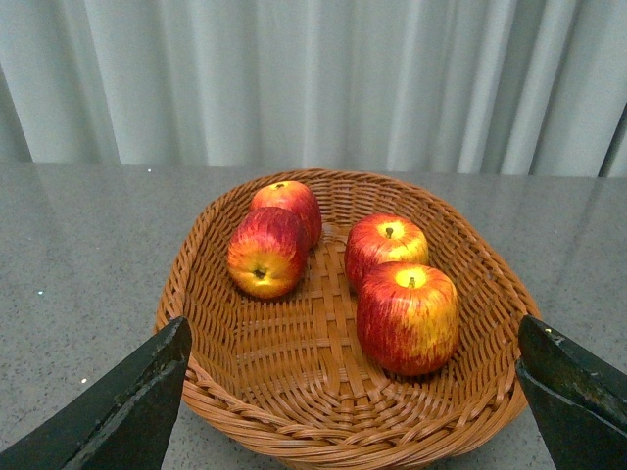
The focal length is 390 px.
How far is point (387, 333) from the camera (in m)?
0.236
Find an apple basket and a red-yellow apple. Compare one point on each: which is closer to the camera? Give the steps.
Apple basket: at (281, 377), depth ≈ 26.0 cm
Red-yellow apple: at (408, 318), depth ≈ 22.9 cm
Comparison: 22.9 < 26.0
Closer to the camera: red-yellow apple
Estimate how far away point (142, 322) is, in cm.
32.2
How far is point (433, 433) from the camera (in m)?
0.161
